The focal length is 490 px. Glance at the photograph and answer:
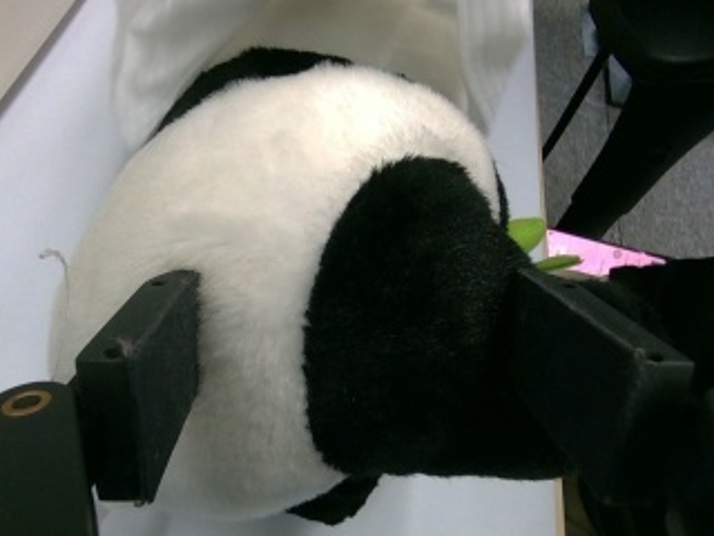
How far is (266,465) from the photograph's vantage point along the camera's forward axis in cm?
9.5

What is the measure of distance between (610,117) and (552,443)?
1.388m

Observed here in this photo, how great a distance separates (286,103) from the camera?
12.0 centimetres

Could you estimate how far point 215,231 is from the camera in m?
0.093

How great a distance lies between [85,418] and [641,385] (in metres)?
0.073

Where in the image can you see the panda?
(286,224)

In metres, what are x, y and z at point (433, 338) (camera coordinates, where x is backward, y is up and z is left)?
(-0.085, -0.012, -0.013)

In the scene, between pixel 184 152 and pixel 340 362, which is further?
pixel 184 152

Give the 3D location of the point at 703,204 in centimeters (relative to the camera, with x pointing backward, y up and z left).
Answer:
(-120.1, 14.8, -80.5)

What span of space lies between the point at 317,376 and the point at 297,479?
0.034 m

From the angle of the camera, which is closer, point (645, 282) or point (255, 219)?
point (255, 219)

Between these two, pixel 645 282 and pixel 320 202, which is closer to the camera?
pixel 320 202

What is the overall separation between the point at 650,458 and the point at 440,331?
3.3cm

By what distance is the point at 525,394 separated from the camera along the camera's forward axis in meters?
0.085

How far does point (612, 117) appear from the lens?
127.4cm

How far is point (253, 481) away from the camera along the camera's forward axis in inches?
3.68

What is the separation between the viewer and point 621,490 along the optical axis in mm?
68

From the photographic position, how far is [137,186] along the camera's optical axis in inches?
4.10
